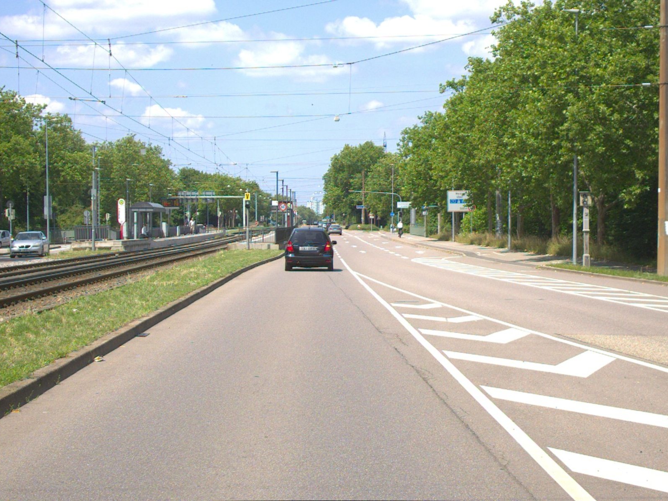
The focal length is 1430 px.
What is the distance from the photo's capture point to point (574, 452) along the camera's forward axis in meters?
9.96

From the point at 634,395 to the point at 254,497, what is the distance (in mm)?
6336

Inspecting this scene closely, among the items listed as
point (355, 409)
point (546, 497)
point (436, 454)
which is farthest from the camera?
point (355, 409)

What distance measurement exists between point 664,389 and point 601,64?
42660 mm

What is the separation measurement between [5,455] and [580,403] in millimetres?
5571

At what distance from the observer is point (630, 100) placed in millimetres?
53669

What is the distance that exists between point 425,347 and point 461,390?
495 cm

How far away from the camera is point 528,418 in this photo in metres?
11.8

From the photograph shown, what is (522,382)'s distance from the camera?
14.6 m

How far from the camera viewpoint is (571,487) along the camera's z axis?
8619 mm

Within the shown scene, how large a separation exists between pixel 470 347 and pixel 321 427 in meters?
8.10

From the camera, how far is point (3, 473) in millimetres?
8848

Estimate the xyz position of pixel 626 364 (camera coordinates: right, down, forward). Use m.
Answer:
(3.43, 1.33, 16.78)

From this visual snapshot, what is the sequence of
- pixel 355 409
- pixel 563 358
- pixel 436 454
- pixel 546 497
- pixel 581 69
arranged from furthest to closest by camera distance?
pixel 581 69 > pixel 563 358 > pixel 355 409 > pixel 436 454 > pixel 546 497

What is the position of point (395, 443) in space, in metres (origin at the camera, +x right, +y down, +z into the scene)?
(0.44, 1.38, 10.30)

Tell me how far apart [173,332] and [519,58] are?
164ft

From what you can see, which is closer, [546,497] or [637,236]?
[546,497]

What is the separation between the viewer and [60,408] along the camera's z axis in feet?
39.6

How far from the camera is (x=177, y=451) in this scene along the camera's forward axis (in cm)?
980

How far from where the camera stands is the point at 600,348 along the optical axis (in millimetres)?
18785

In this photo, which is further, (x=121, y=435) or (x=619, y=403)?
(x=619, y=403)

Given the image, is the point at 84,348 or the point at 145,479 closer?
the point at 145,479

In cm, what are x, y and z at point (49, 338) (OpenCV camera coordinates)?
(-352, 108, 1767)
